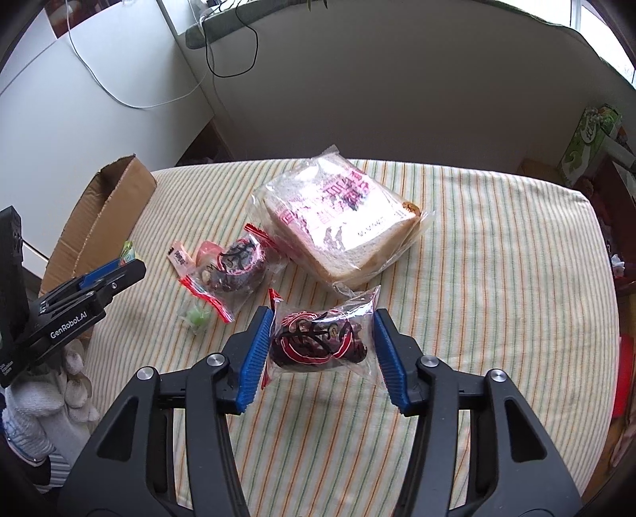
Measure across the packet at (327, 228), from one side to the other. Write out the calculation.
Actual span: about 8.0 cm
Edge pixels: (301, 265), (366, 174)
Apparent span = sqrt((366 - 301)^2 + (265 - 174)^2) = 112 px
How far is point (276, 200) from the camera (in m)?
0.17
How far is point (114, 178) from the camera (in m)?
0.30
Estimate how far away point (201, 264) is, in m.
0.19
